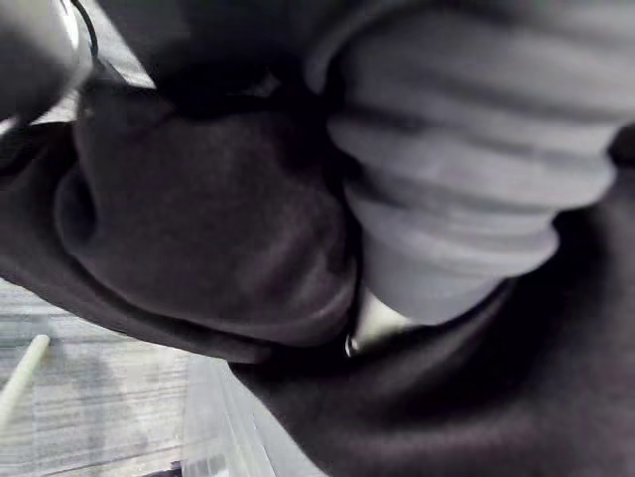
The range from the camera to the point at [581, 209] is 60 mm.
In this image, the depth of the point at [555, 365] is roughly 60 mm.
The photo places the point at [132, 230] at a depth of 64 mm.
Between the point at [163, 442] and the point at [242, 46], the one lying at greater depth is the point at [163, 442].
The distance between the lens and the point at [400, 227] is 52 mm.
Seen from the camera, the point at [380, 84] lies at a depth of 45 mm.
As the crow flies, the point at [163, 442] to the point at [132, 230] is 940 mm.
